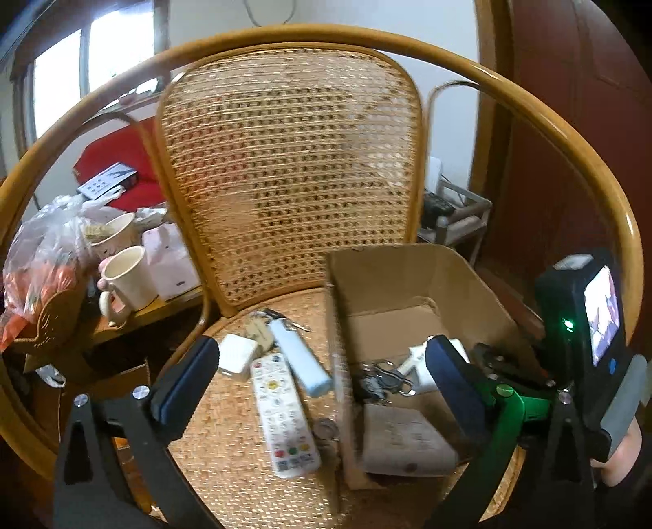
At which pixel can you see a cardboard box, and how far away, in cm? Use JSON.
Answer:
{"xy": [415, 280], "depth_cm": 31.7}

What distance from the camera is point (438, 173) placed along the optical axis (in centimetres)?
83.8

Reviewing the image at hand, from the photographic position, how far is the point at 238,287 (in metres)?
0.354

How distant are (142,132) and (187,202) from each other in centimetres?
12.6

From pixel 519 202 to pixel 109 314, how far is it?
128.4cm

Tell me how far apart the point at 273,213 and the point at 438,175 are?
2.519 feet

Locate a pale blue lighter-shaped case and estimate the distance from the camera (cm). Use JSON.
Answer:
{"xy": [300, 357], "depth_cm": 26.5}

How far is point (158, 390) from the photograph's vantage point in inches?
2.53

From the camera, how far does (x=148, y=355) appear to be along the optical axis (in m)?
0.443

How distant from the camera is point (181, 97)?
232 millimetres

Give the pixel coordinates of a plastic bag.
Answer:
(44, 252)

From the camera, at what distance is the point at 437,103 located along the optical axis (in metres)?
0.768

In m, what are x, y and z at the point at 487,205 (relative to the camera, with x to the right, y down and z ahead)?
(0.557, -0.205, 0.699)

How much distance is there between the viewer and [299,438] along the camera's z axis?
7.42 inches

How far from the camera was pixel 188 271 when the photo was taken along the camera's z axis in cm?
38.2

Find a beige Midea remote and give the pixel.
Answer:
(407, 441)

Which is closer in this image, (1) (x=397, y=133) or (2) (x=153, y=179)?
(1) (x=397, y=133)

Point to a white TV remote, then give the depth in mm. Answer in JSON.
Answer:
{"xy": [283, 414], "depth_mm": 210}

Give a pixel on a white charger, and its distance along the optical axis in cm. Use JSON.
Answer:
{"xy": [237, 356], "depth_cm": 26.9}

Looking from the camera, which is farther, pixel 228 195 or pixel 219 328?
pixel 219 328

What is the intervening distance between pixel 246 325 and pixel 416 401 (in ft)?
0.813

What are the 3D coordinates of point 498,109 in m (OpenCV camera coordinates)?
(0.622, -0.557, 0.593)
